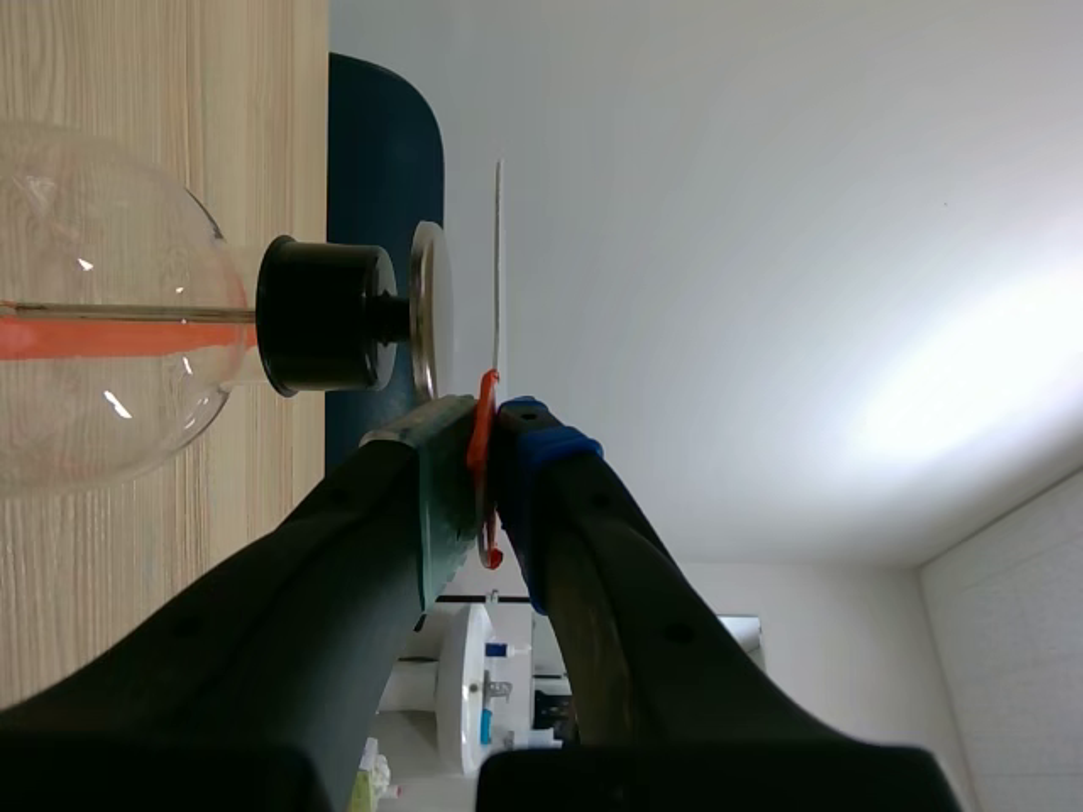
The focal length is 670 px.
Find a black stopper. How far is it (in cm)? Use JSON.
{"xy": [332, 320], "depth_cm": 14.8}
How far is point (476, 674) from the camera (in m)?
2.180
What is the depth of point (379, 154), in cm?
60.7
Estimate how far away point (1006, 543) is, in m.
2.040
